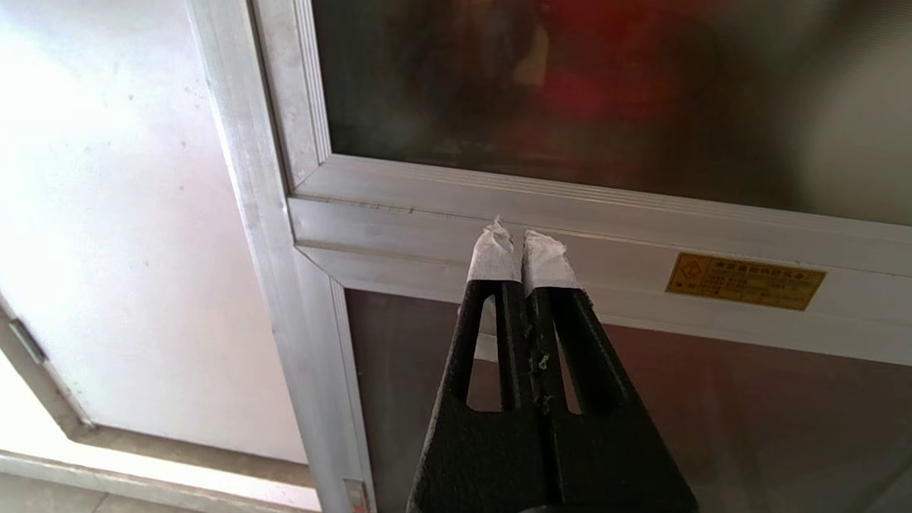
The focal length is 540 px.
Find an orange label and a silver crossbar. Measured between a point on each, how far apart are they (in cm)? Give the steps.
Orange label: pixel (743, 280), depth: about 34.8 cm
Silver crossbar: pixel (645, 234), depth: about 34.3 cm
Difference in the image plane: about 7.3 cm
Depth difference = 34.8 - 34.3 = 0.5 cm
Total distance = sqrt(difference in the image plane^2 + depth difference^2) = sqrt(7.3^2 + 0.5^2) = 7.3 cm
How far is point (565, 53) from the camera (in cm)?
29.6
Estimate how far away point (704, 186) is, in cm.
32.5
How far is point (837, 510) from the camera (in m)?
0.483
